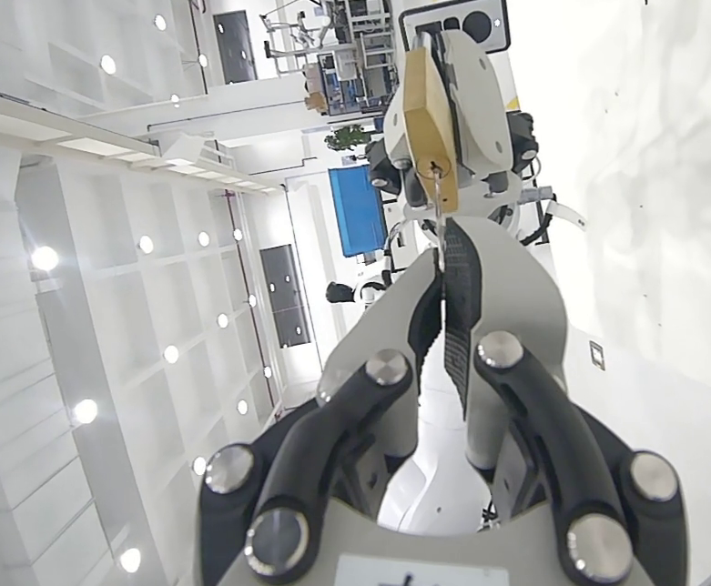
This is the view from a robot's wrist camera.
How much farther from the camera is point (x=204, y=25) than point (x=527, y=130) in centimetres? No need to be exact.
Answer: Just about 611 cm.
How much farther from the camera is point (x=686, y=215) than point (x=563, y=491) in centimetres? No need to be exact.
Answer: Just about 22 cm.
How much farther from the camera is point (x=86, y=323) than point (x=447, y=95) in centimetres? No need to be exact.
Answer: Just about 392 cm.
From this vantage point, how far off is point (x=186, y=419) in centimetres? No need to be exact.
Answer: The depth is 525 cm.
